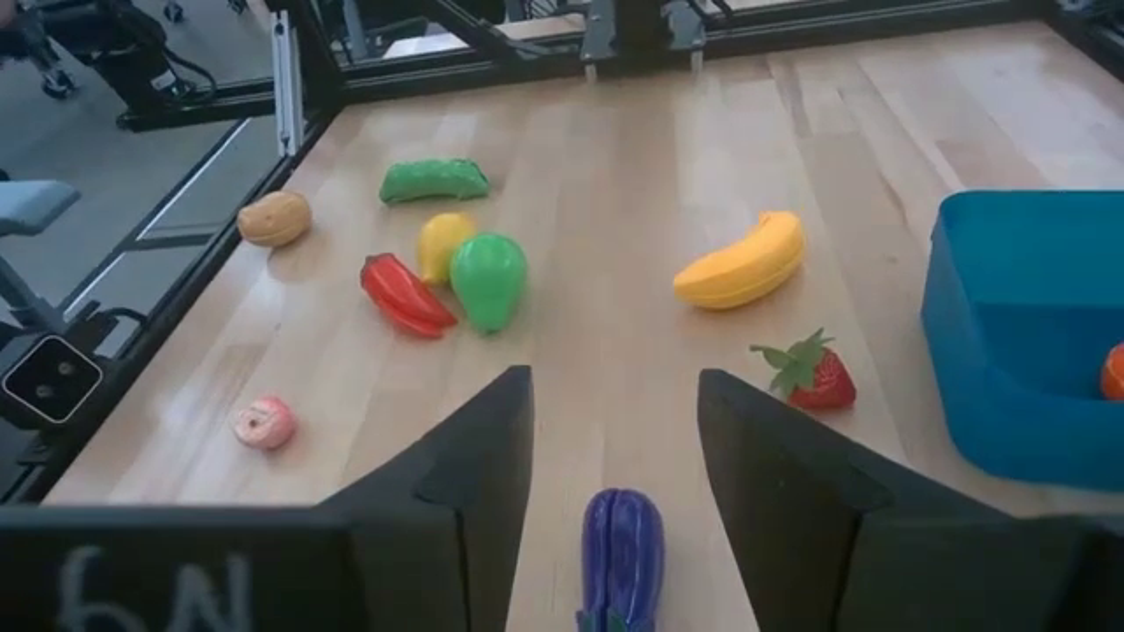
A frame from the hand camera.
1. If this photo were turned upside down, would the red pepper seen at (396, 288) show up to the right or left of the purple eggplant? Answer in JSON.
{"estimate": "right"}
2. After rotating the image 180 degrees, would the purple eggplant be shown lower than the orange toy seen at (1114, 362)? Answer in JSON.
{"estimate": "no"}
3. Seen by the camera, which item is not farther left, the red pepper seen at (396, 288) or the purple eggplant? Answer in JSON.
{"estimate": "the purple eggplant"}
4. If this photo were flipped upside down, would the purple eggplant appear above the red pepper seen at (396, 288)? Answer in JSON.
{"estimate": "yes"}
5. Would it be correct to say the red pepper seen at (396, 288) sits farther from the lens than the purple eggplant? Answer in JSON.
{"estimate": "yes"}
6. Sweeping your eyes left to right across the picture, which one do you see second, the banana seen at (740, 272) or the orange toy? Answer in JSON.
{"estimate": "the orange toy"}
